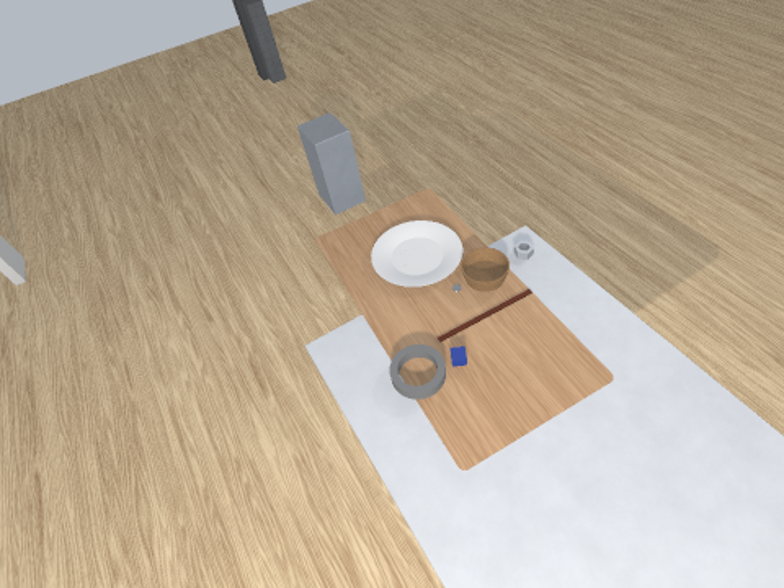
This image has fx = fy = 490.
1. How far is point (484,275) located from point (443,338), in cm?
18.6
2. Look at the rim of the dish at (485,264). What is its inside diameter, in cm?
9.7
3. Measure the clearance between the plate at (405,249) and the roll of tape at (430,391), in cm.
15.3
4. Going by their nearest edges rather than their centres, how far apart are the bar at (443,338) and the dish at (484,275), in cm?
3.8
